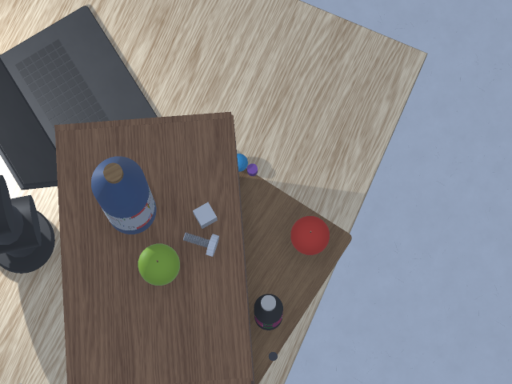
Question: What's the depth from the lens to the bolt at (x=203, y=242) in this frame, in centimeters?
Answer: approx. 248 cm

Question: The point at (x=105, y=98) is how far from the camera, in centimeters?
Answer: approx. 311 cm

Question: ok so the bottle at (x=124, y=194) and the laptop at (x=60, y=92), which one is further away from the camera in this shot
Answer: the laptop

